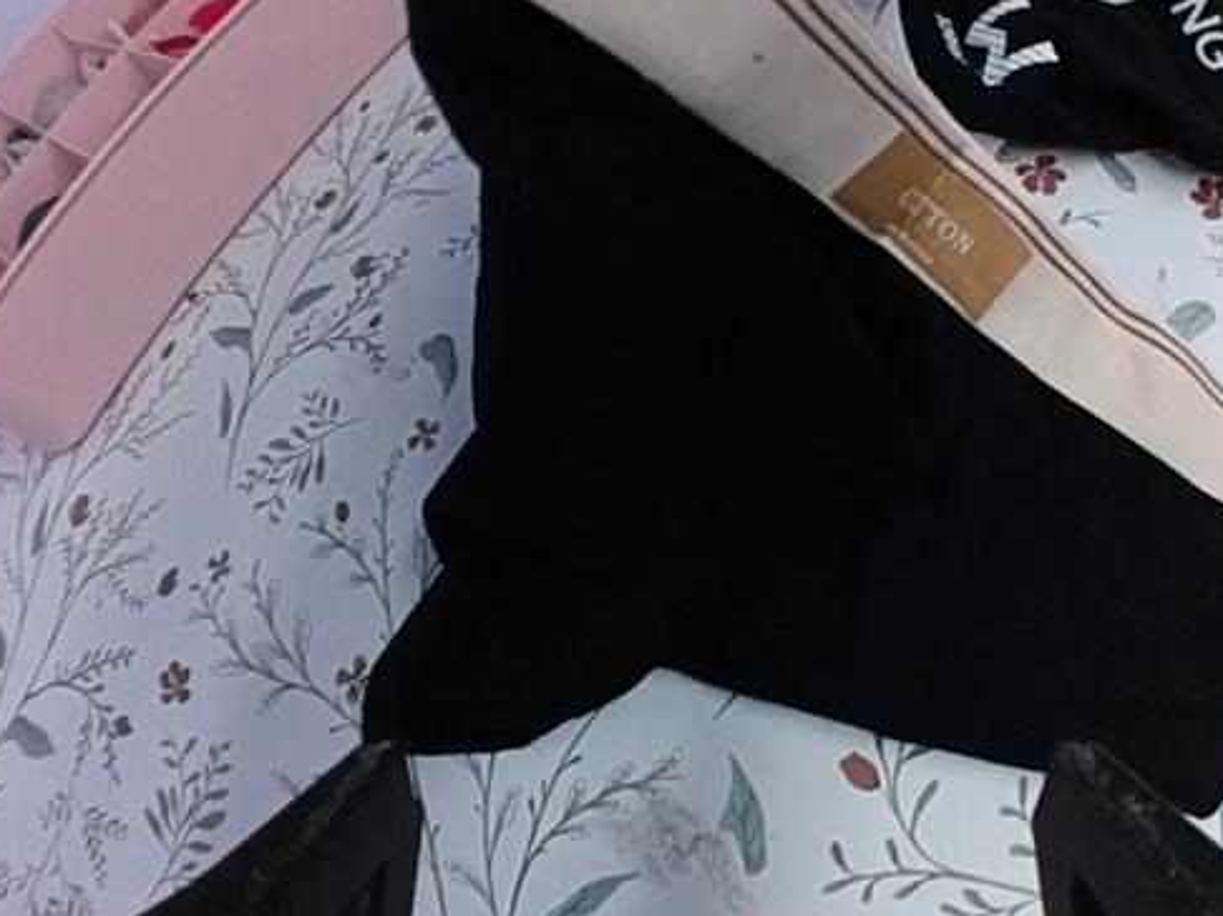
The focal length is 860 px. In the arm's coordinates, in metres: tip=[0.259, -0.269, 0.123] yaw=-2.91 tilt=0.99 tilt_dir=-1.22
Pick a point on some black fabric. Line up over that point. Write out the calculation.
Black fabric: at (751, 471)
Spot straight below the gripper: (813, 811)
Offset right in the picture: about -0.010 m
Offset up in the picture: about 0.079 m
Picture right, in the arm's axes = (cos(yaw), sin(yaw)) = (cos(-2.91), sin(-2.91)) = (-0.973, -0.230)
Picture up, in the arm's axes = (-sin(yaw), cos(yaw)) = (0.230, -0.973)
Move = offset right * picture right + offset up * picture up = -0.010 * (-0.973, -0.230) + 0.079 * (0.230, -0.973) = (0.028, -0.075) m
Target = tip + move = (0.259, -0.269) + (0.028, -0.075) = (0.287, -0.344) m
Length of the move = sqrt(0.028^2 + (-0.075)^2) = 0.080 m
Already lined up (within 0.02 m)? 0.080 >= 0.02, so no
